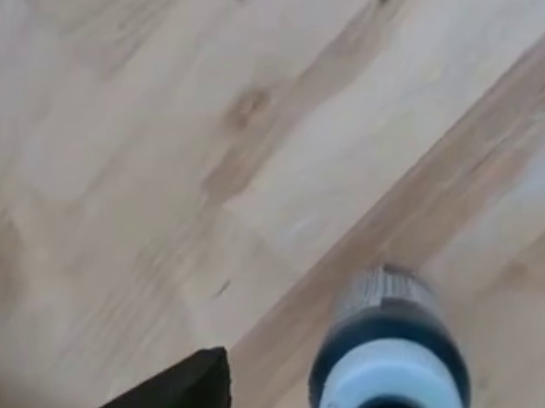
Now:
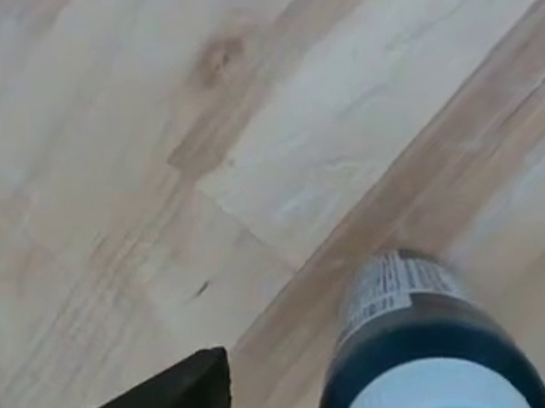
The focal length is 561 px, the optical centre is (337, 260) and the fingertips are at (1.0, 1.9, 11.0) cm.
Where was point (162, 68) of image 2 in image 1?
[202, 113]
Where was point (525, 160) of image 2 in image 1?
[488, 200]
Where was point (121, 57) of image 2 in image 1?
[170, 102]
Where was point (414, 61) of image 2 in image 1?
[404, 117]
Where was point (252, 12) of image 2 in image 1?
[277, 74]
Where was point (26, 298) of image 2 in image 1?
[80, 288]
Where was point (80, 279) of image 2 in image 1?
[125, 275]
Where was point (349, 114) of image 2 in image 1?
[350, 155]
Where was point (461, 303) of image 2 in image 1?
[416, 303]
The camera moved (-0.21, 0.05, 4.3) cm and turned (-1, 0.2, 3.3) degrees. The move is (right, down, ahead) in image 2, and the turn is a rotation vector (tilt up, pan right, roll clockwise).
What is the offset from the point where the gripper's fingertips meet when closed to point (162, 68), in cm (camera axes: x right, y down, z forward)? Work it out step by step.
Same point in image 1: (202, 113)
Lens distortion: small
Without the rotation = (202, 113) rotated by (1, -0.2, -3.3) degrees = (191, 110)
Shift in y = 110 - 68 = 42 px
Pixels from centre = 110 - 260 = -150 px
Depth = (focal length * move down - pixels from centre * move ahead) / shift = (561 * 0.05 - (-150) * 4.3) / 42 = (28.05 - (-645)) / 42 = 673.05 / 42 = 16.0 cm
Right of the camera = (x - centre x) * depth / focal length = (162 - 337) * 16.0 / 561 = -5.0 cm
Down from the camera = (y - centre y) * depth / focal length = (68 - 260) * 16.0 / 561 = -5.5 cm
Offset = (right, down, depth) - fingertips = (-5.0, -5.5, 16.0) - (1.0, 1.9, 11.0) = (-6.0, -7.4, 5.0) cm
If I closed now, would that point be between the fingertips? no
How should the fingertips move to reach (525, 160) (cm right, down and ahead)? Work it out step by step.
Same point in image 1: (488, 200)
Lens distortion: small
Without the rotation = (488, 200) rotated by (1, -0.2, -3.3) degrees = (482, 182)
Shift in x = 482 - 525 = -43 px
Pixels from centre = 482 - 337 = 145 px
Depth = (focal length * move right - pixels from centre * move ahead) / shift = (561 * (-0.21) - 145 * 4.3) / (-43) = (-117.81 - 623.5) / (-43) = -741.31 / (-43) = 17.2 cm
Right of the camera = (x - centre x) * depth / focal length = (525 - 337) * 17.2 / 561 = 5.8 cm
Down from the camera = (y - centre y) * depth / focal length = (160 - 260) * 17.2 / 561 = -3.1 cm
Offset = (right, down, depth) - fingertips = (5.8, -3.1, 17.2) - (1.0, 1.9, 11.0) = (4.8, -5.0, 6.2) cm
If I closed now, would that point be between the fingertips? no
